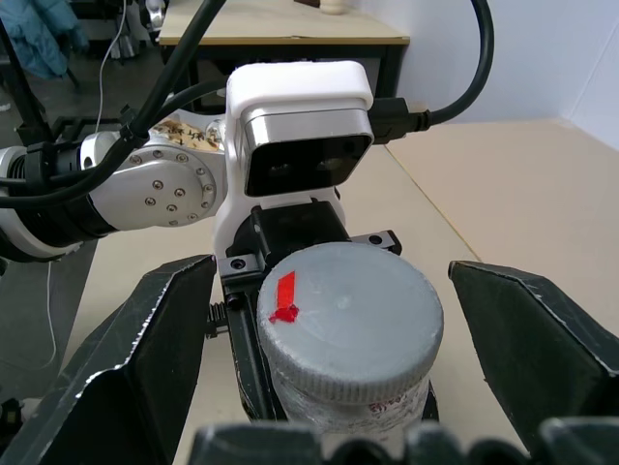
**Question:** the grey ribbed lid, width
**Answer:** 4.5 centimetres.

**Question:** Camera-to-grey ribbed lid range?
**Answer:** 9.0 centimetres.

